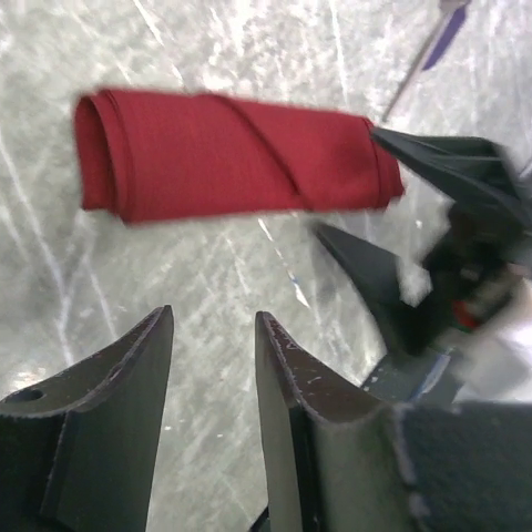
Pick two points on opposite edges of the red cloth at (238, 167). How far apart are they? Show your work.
Actual span ≈ 7.5 cm
Edges: (238, 100), (238, 212)
Span in pixels = 212 − 100 = 112 px
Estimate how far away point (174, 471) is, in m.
0.30
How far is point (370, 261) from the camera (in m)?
0.33
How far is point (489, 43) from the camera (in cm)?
52.9
